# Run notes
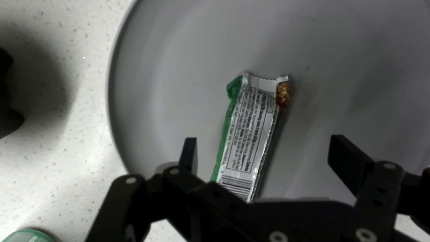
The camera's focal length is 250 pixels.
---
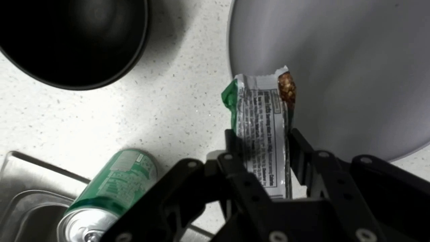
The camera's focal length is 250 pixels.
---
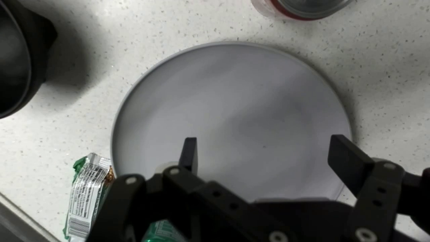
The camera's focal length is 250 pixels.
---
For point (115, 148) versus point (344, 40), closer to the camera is point (344, 40).
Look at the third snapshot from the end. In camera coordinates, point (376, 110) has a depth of 20.3 cm.
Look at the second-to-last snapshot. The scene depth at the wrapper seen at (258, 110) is 15.6 cm.
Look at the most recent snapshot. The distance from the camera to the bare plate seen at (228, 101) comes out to 26.1 cm.
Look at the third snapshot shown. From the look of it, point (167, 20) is 23.5 cm from the camera.
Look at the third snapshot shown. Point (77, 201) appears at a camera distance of 28.7 cm.
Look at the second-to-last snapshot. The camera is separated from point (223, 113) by 26.3 cm.
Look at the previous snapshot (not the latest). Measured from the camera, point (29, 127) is 26.6 cm away.
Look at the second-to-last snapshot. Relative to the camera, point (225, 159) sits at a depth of 12.4 cm.
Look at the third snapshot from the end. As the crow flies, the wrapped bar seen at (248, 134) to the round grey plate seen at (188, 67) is 7.3 cm.
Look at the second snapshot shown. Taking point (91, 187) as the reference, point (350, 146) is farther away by 7.1 cm.
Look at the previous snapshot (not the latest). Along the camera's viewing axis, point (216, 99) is 26.0 cm out.
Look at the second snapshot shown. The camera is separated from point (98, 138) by 27.1 cm.
